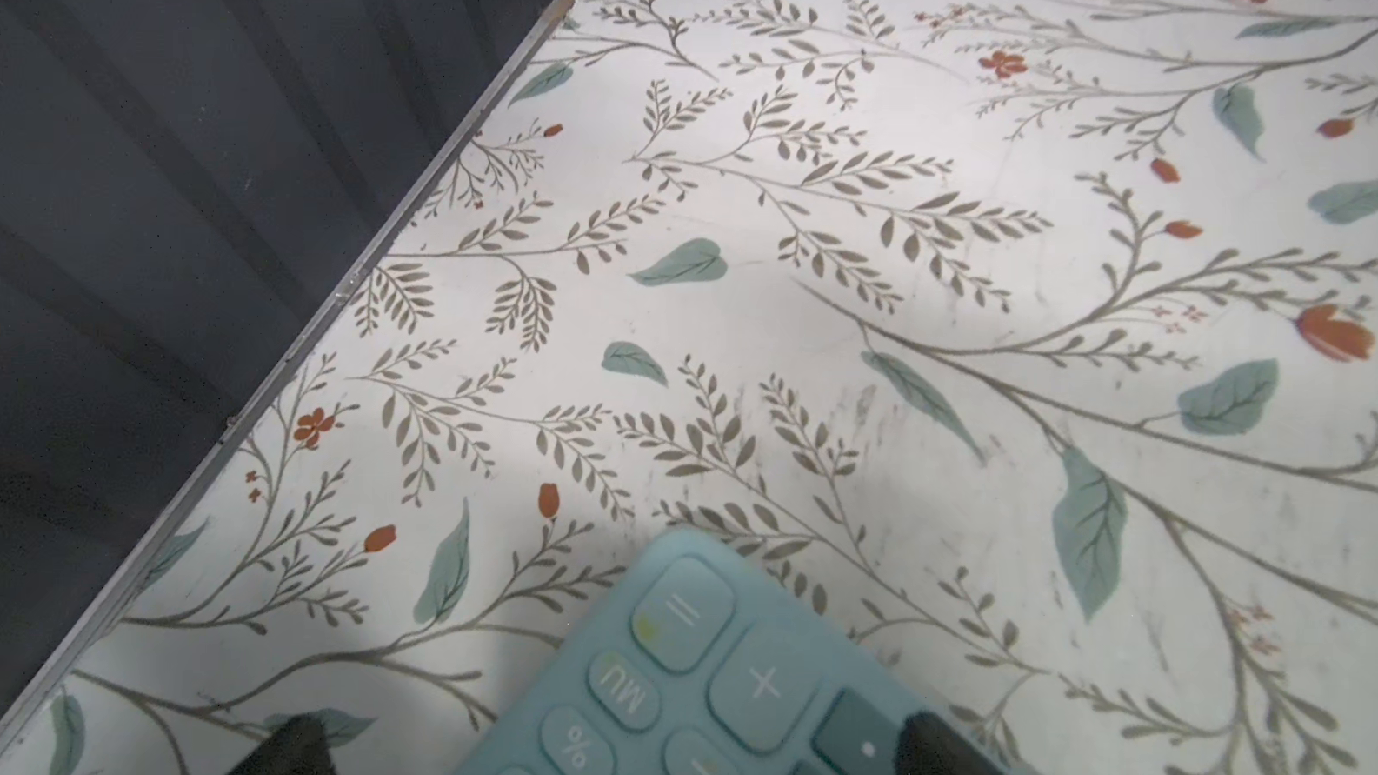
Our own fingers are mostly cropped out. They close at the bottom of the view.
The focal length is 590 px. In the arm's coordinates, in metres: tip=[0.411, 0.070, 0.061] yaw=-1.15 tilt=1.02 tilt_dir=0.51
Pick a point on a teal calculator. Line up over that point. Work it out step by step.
Teal calculator: at (688, 641)
Spot straight below the gripper: (629, 752)
Error right in the picture ~ 0.013 m
Error up in the picture ~ 0.021 m
Picture right, in the arm's axes = (cos(yaw), sin(yaw)) = (cos(-1.15), sin(-1.15)) = (0.408, -0.913)
Picture up, in the arm's axes = (-sin(yaw), cos(yaw)) = (0.913, 0.408)
Move = error right * picture right + error up * picture up = 0.013 * (0.408, -0.913) + 0.021 * (0.913, 0.408) = (0.024, -0.003) m
Goal = tip + move = (0.411, 0.070) + (0.024, -0.003) = (0.435, 0.067) m
Distance to move = sqrt(0.024**2 + (-0.003)**2) = 0.024 m
Lined up to begin with (within 0.02 m)? 0.024 >= 0.02, so no
